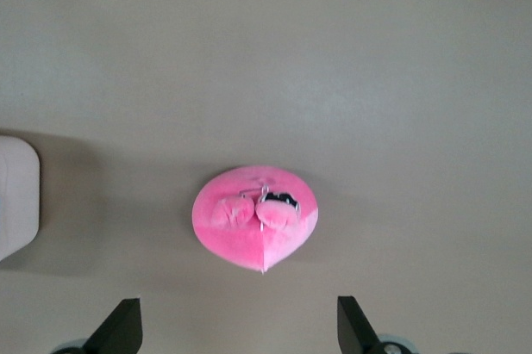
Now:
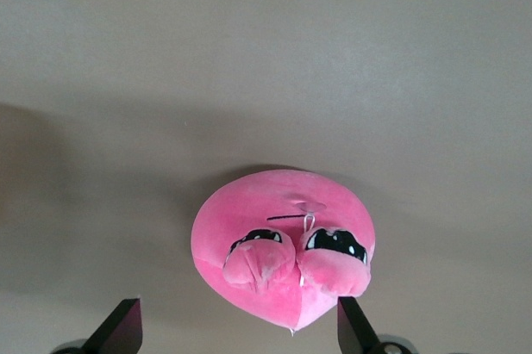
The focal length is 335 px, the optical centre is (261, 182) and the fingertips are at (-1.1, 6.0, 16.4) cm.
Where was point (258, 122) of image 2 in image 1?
[234, 137]
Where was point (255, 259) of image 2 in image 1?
[228, 205]
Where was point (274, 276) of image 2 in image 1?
[240, 215]
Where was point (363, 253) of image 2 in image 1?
[295, 203]
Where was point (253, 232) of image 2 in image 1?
[229, 196]
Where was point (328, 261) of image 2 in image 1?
[271, 206]
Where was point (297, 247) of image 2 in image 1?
[255, 202]
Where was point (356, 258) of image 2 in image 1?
[290, 205]
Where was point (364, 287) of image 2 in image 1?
[295, 220]
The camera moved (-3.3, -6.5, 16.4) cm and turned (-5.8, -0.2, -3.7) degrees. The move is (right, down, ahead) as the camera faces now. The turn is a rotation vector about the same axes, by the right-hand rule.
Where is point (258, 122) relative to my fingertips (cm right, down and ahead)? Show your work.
In image 1: (234, 137)
Lens distortion: small
With the camera's turn undone = (234, 137) rotated by (5.8, 0.2, 3.7) degrees = (239, 100)
Shift in y = 100 - 122 = -22 px
Pixels from centre = 100 - 182 = -82 px
Depth = (focal length * move down - pixels from centre * move ahead) / shift = (335 * (-6.5) - (-82) * 16.4) / (-22) = (-2177.5 - (-1344.8)) / (-22) = -832.7 / (-22) = 37.9 cm
Right of the camera = (x - centre x) * depth / focal length = (258 - 261) * 37.9 / 335 = -0.3 cm
Down from the camera = (y - centre y) * depth / focal length = (122 - 182) * 37.9 / 335 = -6.8 cm
From the fingertips = (right, down, depth) - fingertips = (-0.3, -6.8, 37.9) - (-1.1, 6.0, 16.4) = (0.8, -12.8, 21.5) cm
If I closed now, would that point be between the fingertips? no
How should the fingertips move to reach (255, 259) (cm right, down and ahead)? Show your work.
In image 1: (228, 205)
Lens distortion: small
With the camera's turn undone = (228, 205) rotated by (5.8, 0.2, 3.7) degrees = (229, 169)
Shift in y = 169 - 259 = -90 px
Pixels from centre = 169 - 182 = -13 px
Depth = (focal length * move down - pixels from centre * move ahead) / shift = (335 * (-6.5) - (-13) * 16.4) / (-90) = (-2177.5 - (-213.2)) / (-90) = -1964.3 / (-90) = 21.8 cm
Right of the camera = (x - centre x) * depth / focal length = (255 - 261) * 21.8 / 335 = -0.4 cm
Down from the camera = (y - centre y) * depth / focal length = (259 - 182) * 21.8 / 335 = 5.0 cm
From the fingertips = (right, down, depth) - fingertips = (-0.4, 5.0, 21.8) - (-1.1, 6.0, 16.4) = (0.7, -1.0, 5.4) cm
If I closed now, would that point be between the fingertips? no
